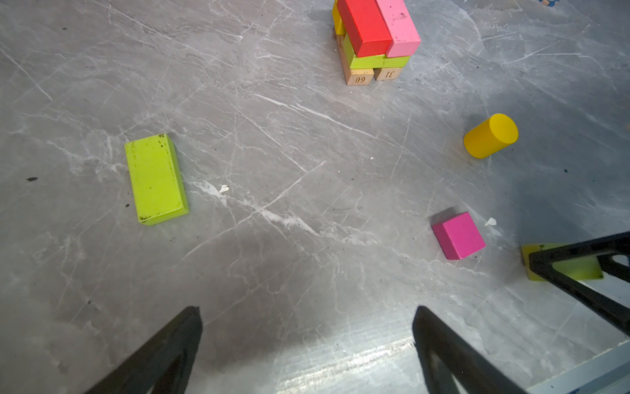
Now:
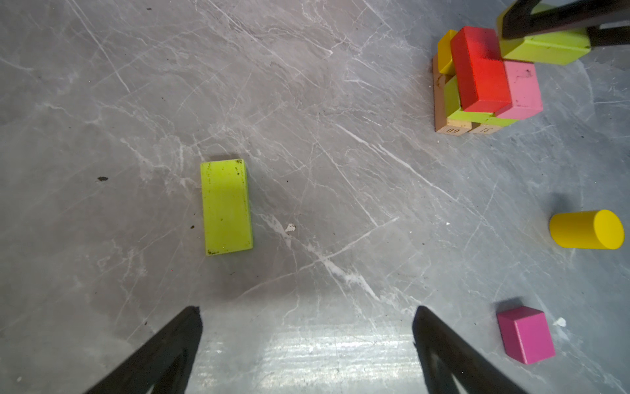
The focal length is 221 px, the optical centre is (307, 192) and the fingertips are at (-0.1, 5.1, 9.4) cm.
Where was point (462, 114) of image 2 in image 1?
[359, 61]
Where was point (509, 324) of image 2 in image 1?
[442, 230]
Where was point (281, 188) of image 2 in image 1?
[210, 156]
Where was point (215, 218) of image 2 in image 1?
[143, 188]
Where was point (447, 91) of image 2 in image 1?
[345, 47]
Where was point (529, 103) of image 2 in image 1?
[407, 37]
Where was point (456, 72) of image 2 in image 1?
[346, 28]
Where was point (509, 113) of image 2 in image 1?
[395, 50]
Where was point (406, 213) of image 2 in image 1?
[332, 156]
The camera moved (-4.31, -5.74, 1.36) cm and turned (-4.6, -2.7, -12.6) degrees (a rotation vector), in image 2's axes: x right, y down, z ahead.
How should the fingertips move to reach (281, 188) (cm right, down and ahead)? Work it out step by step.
Same point in image 1: (210, 156)
Lens distortion: small
Without the rotation = (210, 156) rotated by (4.6, 2.7, 12.6) degrees = (232, 119)
Shift in y = 119 − 188 = -69 px
Pixels from centre = 119 − 192 = -73 px
Depth = (focal length × move down − pixels from centre × move ahead) ÷ shift = (221 × (-5.74) − (-73) × 1.36) ÷ (-69) = (-1268.54 − (-99.28)) ÷ (-69) = -1169.26 ÷ (-69) = 16.9 cm
Right of the camera = (x − centre x) × depth ÷ focal length = (281 − 307) × 16.9 ÷ 221 = -2.0 cm
Down from the camera = (y − centre y) × depth ÷ focal length = (188 − 192) × 16.9 ÷ 221 = -0.3 cm
From the fingertips = (right, down, depth) − fingertips = (-2.0, -0.3, 16.9) − (-0.1, 5.1, 9.4) = (-1.9, -5.4, 7.5) cm
Would the fingertips close on that exact spot? no
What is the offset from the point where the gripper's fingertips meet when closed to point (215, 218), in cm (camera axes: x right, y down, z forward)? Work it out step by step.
Same point in image 1: (143, 188)
Lens distortion: small
Without the rotation = (143, 188) rotated by (4.6, 2.7, 12.6) degrees = (163, 137)
Shift in y = 137 − 218 = -81 px
Pixels from centre = 137 − 192 = -55 px
Depth = (focal length × move down − pixels from centre × move ahead) ÷ shift = (221 × (-5.74) − (-55) × 1.36) ÷ (-81) = (-1268.54 − (-74.8)) ÷ (-81) = -1193.74 ÷ (-81) = 14.7 cm
Right of the camera = (x − centre x) × depth ÷ focal length = (215 − 307) × 14.7 ÷ 221 = -6.1 cm
Down from the camera = (y − centre y) × depth ÷ focal length = (218 − 192) × 14.7 ÷ 221 = 1.7 cm
From the fingertips = (right, down, depth) − fingertips = (-6.1, 1.7, 14.7) − (-0.1, 5.1, 9.4) = (-6.0, -3.4, 5.3) cm
Would the fingertips close on that exact spot? no
